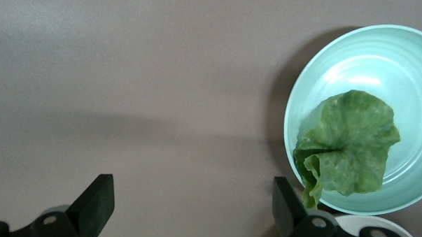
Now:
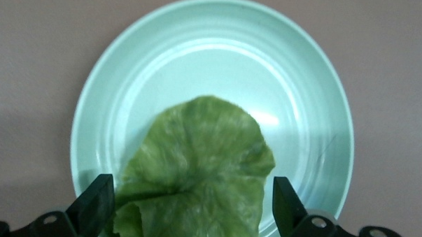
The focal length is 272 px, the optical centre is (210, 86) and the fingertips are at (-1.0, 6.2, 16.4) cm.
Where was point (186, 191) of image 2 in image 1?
[338, 150]
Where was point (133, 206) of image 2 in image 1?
[314, 157]
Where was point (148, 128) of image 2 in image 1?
[320, 111]
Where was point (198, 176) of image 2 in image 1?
[346, 142]
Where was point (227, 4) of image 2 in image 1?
[387, 28]
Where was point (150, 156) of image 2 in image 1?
[323, 129]
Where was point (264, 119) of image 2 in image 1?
[400, 110]
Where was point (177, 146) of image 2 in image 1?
[334, 122]
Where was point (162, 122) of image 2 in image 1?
[327, 107]
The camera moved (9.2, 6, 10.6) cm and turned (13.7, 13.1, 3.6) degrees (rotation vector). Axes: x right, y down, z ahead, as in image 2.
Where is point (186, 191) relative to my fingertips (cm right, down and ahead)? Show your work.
Match in image 1: (338, 150)
Lens distortion: small
Corrected for the turn = (338, 150) rotated by (-13.7, -13.1, -3.6) degrees = (281, 209)
Disparity in x = 281 - 186 = 95 px
Pixels from centre = 281 - 210 = 71 px
Depth = (focal length * move right - pixels from centre * move ahead) / disparity = (272 * 9.2 - 71 * 10.6) / 95 = (2502.4 - 752.6) / 95 = 1749.8 / 95 = 18.4 cm
Right of the camera = (x - centre x) * depth / focal length = (186 - 210) * 18.4 / 272 = -1.6 cm
Down from the camera = (y - centre y) * depth / focal length = (191 - 86) * 18.4 / 272 = 7.1 cm
From the fingertips = (right, down, depth) - fingertips = (-1.6, 7.1, 18.4) - (-1.0, 6.2, 16.4) = (-0.6, 0.9, 2.0) cm
Between the fingers? no
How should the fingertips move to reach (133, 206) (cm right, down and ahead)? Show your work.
Match in image 1: (314, 157)
Lens distortion: small
Corrected for the turn = (314, 157) rotated by (-13.7, -13.1, -3.6) degrees = (260, 220)
Disparity in x = 260 - 133 = 127 px
Pixels from centre = 260 - 210 = 50 px
Depth = (focal length * move right - pixels from centre * move ahead) / disparity = (272 * 9.2 - 50 * 10.6) / 127 = (2502.4 - 530) / 127 = 1972.4 / 127 = 15.5 cm
Right of the camera = (x - centre x) * depth / focal length = (133 - 210) * 15.5 / 272 = -4.4 cm
Down from the camera = (y - centre y) * depth / focal length = (206 - 86) * 15.5 / 272 = 6.8 cm
From the fingertips = (right, down, depth) - fingertips = (-4.4, 6.8, 15.5) - (-1.0, 6.2, 16.4) = (-3.4, 0.6, -0.9) cm
Between the fingers? maybe
